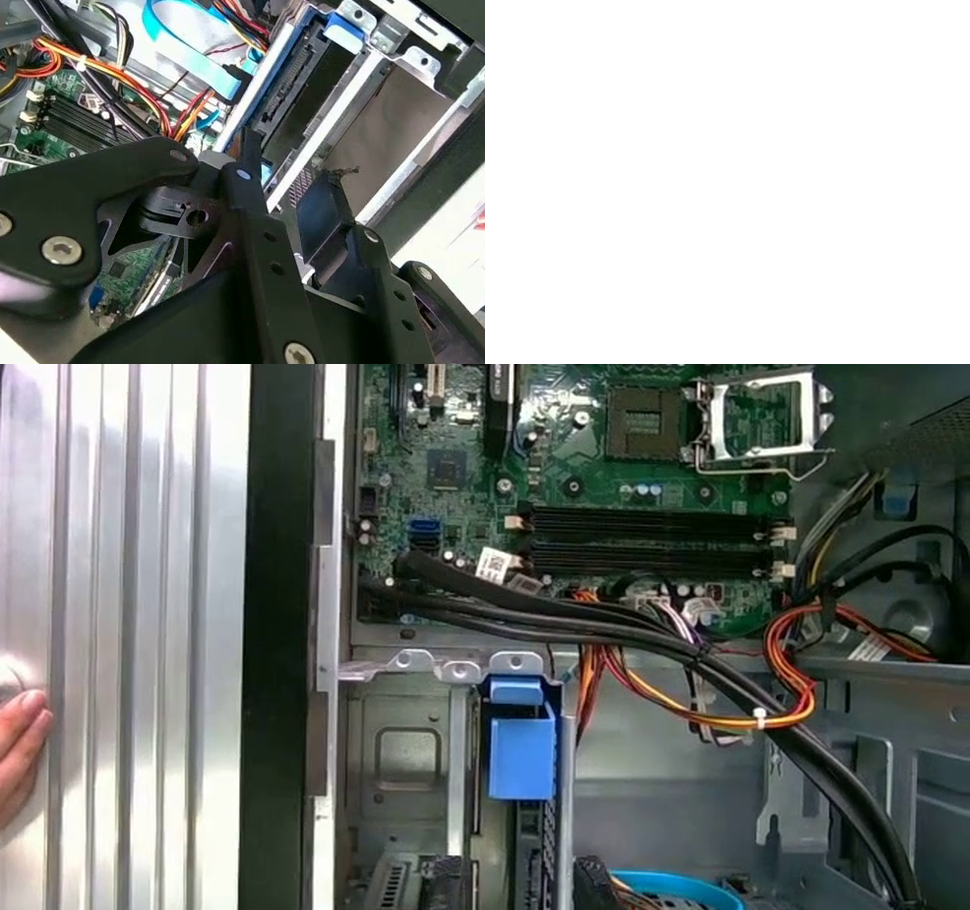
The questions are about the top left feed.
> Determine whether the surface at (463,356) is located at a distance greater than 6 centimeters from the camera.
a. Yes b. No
a. Yes
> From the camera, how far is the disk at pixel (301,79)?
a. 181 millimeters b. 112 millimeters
a. 181 millimeters
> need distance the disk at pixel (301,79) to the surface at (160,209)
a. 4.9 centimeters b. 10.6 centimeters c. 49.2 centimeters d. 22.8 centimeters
b. 10.6 centimeters
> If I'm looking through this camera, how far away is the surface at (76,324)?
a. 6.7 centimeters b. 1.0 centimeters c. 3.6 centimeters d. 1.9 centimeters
a. 6.7 centimeters
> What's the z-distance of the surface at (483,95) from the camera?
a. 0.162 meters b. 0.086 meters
a. 0.162 meters
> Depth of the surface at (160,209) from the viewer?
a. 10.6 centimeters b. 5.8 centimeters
a. 10.6 centimeters
